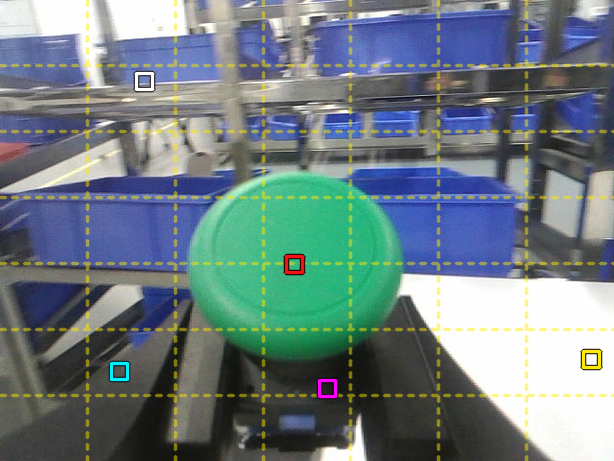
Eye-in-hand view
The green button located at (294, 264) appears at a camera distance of 81 millimetres.
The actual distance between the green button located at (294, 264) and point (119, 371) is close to 35 millimetres.
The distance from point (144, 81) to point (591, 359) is 1243 millimetres.
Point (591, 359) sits 624 millimetres from the camera.
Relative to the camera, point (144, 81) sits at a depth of 1368 millimetres.
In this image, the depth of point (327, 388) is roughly 94 millimetres.
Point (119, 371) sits 82 millimetres from the camera.
